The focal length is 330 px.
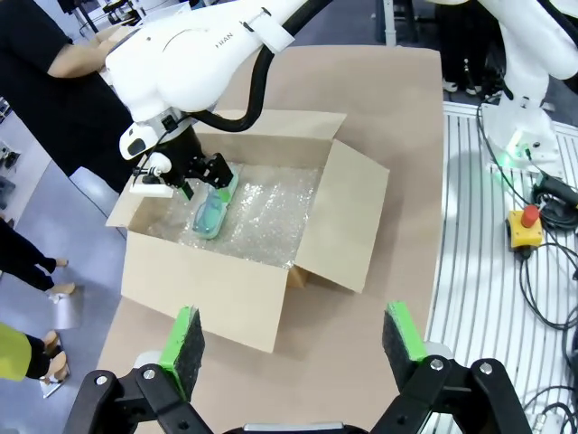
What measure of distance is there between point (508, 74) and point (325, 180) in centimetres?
54.0

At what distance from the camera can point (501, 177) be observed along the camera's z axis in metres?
0.711

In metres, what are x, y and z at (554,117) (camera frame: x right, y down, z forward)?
(1.729, -0.681, 1.542)

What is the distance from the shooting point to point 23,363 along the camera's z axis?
122.6 centimetres

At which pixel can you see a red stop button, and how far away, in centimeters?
[526, 222], 56.4 centimeters

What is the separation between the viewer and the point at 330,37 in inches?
92.33

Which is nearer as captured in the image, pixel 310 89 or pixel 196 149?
pixel 196 149

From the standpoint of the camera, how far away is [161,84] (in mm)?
382

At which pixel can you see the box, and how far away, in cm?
(207, 298), 50.9 cm

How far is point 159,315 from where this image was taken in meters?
0.595

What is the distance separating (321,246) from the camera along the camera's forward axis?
1.585 ft

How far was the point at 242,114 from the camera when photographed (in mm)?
736

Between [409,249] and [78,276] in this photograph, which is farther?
[78,276]

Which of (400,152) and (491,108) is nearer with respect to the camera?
(400,152)

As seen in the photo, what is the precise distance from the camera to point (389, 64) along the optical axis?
2.581 ft

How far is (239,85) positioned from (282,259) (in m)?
0.574

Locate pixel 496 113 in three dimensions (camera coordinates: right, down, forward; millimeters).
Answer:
(600, -314, 779)

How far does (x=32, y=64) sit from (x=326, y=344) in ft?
3.345

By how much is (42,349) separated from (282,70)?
6.454ft
